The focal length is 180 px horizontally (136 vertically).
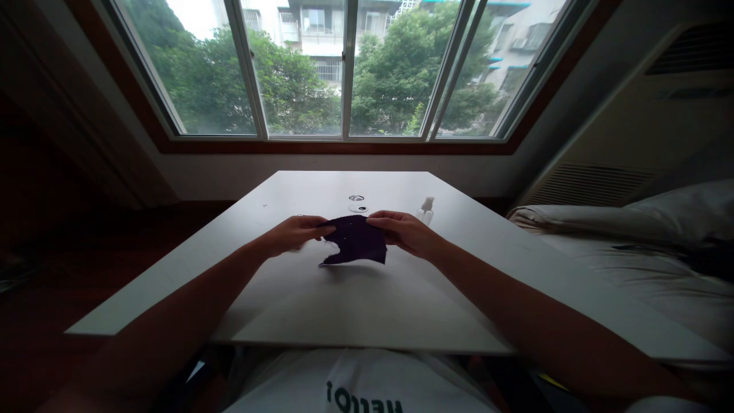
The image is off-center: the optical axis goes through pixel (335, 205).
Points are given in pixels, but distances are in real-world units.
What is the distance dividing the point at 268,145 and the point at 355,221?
5.768ft

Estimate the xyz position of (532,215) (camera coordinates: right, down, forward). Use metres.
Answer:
(1.311, 0.085, 1.189)

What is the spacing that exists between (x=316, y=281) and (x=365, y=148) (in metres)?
1.848

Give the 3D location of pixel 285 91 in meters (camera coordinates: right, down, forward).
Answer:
(-1.668, -5.050, 5.953)

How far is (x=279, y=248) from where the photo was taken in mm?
298

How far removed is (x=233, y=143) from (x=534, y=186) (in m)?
2.988

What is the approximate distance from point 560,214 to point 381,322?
1681 mm

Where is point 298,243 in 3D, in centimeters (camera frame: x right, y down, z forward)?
(-6.3, 8.6, 30.7)

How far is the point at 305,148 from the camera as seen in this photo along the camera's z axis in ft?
6.174

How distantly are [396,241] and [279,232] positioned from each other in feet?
0.638

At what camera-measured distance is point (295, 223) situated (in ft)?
1.039

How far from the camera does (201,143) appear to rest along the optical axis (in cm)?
168.6

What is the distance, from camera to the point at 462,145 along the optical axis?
1.672 metres

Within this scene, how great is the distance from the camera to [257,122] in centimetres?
144.4

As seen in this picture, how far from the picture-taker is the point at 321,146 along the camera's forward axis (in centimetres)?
183.1

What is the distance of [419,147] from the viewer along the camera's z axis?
1799 mm

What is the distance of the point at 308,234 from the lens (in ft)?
1.011
